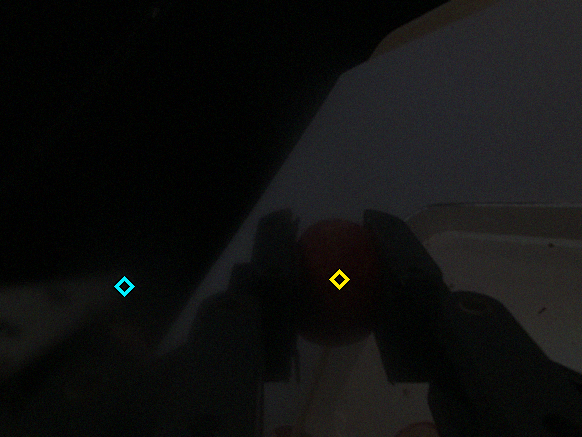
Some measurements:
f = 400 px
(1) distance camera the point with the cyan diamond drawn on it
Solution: 17.1 centimetres
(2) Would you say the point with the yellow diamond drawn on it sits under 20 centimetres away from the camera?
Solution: yes
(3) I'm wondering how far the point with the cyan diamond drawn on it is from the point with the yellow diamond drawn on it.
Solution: 11.9 centimetres
